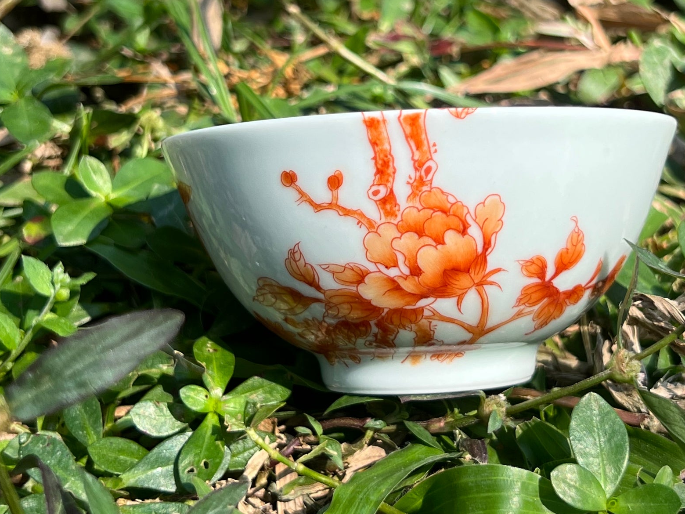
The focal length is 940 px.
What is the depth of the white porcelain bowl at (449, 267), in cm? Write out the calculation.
Edge pixels: (163, 152), (674, 130)
Physical span ≈ 7.5 cm
Apparent span = √((674 - 163)² + (152 - 130)²) = 511 px
Depth = focal length · physical span / apparent span = 940 · 7.5 / 511 = 13.8 cm
